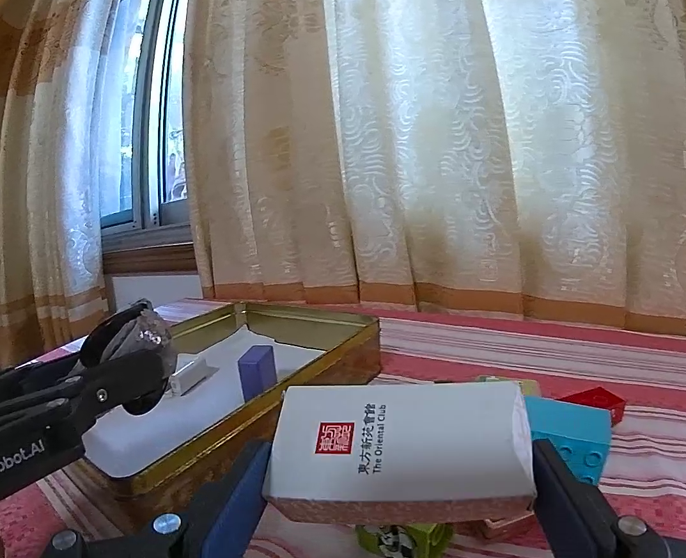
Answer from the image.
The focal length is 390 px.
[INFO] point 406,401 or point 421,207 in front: point 406,401
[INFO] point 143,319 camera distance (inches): 7
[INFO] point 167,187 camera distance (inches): 40
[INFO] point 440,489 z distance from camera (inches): 3
